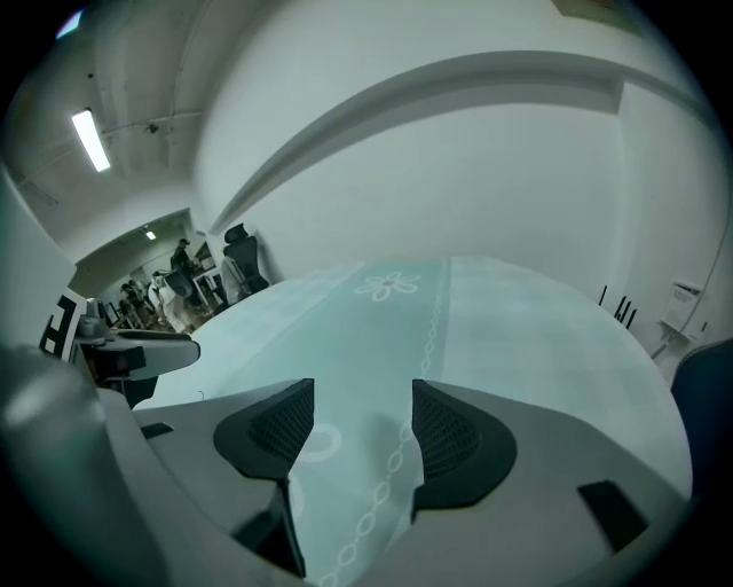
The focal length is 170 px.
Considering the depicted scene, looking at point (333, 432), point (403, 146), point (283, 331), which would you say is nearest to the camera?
point (333, 432)

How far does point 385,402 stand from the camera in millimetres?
158

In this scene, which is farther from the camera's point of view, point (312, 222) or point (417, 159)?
point (312, 222)

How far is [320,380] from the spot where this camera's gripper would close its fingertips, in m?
0.118

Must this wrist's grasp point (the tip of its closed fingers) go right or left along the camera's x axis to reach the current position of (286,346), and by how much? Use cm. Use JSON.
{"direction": "left", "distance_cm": 12.3}

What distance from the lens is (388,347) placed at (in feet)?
0.736

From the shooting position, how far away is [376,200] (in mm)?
878

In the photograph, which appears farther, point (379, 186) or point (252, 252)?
point (252, 252)

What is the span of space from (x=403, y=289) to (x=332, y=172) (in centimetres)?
96.7

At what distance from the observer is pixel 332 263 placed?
1.309 metres

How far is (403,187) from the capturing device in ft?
2.518

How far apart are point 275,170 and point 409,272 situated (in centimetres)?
144.5

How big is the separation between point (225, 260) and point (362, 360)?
186.7 cm

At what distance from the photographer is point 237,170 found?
1.170 metres

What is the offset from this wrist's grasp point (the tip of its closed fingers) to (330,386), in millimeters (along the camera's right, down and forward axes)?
(-32, 55, 82)

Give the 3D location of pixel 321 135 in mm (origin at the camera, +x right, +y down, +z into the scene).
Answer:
(-256, -972, 816)

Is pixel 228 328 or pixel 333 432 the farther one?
pixel 228 328

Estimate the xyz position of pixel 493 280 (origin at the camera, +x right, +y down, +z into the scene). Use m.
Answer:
(0.265, -0.031, 0.305)

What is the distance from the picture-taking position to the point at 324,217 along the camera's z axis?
113.0 centimetres

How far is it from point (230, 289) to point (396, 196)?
1.687m

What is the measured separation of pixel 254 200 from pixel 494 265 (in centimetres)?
203.1

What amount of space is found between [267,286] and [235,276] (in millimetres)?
369

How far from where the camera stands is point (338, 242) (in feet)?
3.846

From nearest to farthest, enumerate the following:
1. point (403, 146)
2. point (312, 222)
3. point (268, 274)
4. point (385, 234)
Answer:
point (403, 146) → point (385, 234) → point (312, 222) → point (268, 274)

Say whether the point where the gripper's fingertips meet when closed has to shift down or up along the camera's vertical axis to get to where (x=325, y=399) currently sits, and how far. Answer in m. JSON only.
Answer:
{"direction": "down", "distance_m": 0.063}

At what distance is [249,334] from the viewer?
338mm

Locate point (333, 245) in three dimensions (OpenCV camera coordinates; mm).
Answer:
(-214, -359, 1214)
